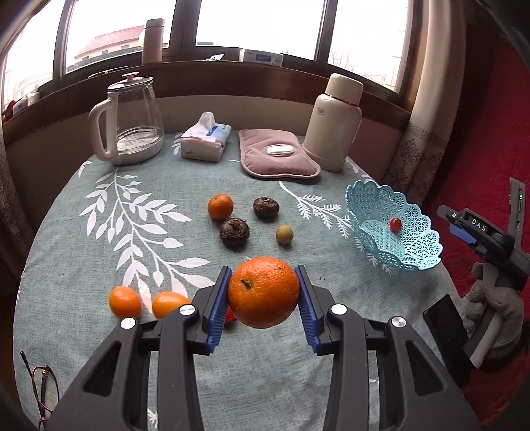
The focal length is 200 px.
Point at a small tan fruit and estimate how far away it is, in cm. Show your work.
Location: (284, 234)
Endpoints: (282, 225), (287, 245)
Span in the image = √((287 - 282)² + (245 - 225)²) = 21 px
Real span ≈ 3.0 cm
Depth = focal length · real span / span in the image = 200 · 3.0 / 21 = 28.6 cm
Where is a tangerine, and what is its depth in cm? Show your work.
Location: (220, 206)
Endpoints: (208, 213), (232, 201)
Span in the image = √((232 - 208)² + (213 - 201)²) = 27 px
Real span ≈ 4.0 cm
Depth = focal length · real span / span in the image = 200 · 4.0 / 27 = 29.6 cm
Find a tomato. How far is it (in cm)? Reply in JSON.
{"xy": [395, 224], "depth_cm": 34.1}
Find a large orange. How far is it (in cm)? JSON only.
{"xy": [264, 292], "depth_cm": 9.1}
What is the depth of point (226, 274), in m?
0.109
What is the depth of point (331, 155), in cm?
47.4
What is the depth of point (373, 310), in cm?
22.6
